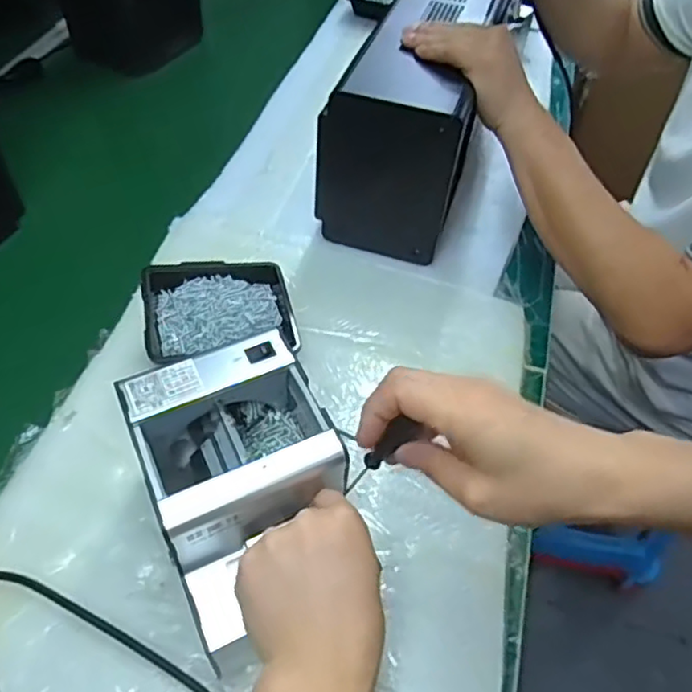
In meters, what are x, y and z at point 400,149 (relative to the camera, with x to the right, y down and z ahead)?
(0.054, -0.196, 0.632)

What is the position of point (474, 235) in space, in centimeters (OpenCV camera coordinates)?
(15.4, -13.4, 76.7)

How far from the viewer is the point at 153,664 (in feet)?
1.495

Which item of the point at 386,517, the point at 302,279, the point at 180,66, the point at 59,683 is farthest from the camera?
the point at 180,66

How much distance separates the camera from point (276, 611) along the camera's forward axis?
34.3 cm

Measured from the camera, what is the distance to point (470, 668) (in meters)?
0.479

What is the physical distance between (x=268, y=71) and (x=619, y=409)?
79.8cm

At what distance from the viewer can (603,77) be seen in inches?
43.15

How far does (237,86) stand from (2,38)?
1.546ft

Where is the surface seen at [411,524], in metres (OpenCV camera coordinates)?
(0.055, 0.149, 0.543)

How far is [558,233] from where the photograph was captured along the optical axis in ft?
2.046

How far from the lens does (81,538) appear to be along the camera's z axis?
1.690 ft

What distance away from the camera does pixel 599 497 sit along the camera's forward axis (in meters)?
0.324

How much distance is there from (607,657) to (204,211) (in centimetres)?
117.9

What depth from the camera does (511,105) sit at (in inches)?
24.43

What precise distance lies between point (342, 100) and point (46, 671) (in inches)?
21.12

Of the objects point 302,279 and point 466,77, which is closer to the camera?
point 466,77

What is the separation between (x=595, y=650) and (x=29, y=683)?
3.927ft

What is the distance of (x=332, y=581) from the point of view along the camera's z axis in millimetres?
346

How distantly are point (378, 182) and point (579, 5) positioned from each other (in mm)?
348

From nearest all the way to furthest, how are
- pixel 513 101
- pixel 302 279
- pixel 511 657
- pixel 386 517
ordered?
pixel 511 657, pixel 386 517, pixel 513 101, pixel 302 279

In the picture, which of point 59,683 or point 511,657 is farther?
point 511,657

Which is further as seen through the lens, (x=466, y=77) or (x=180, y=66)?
(x=180, y=66)
